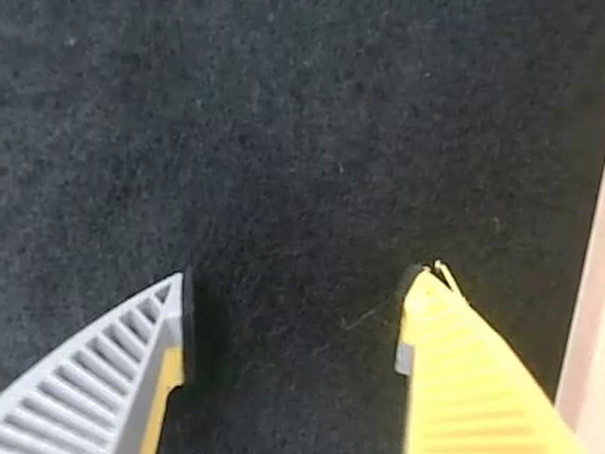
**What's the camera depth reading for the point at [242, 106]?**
5.3 in

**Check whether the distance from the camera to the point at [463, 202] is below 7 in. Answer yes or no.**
Yes

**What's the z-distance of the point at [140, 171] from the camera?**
5.2 in

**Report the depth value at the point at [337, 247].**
5.6 in

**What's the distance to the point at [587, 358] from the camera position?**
5.9 in

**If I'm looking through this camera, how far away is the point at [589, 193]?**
5.8 in

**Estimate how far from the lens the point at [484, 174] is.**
5.7 in

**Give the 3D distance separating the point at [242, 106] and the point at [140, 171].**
1.0 in

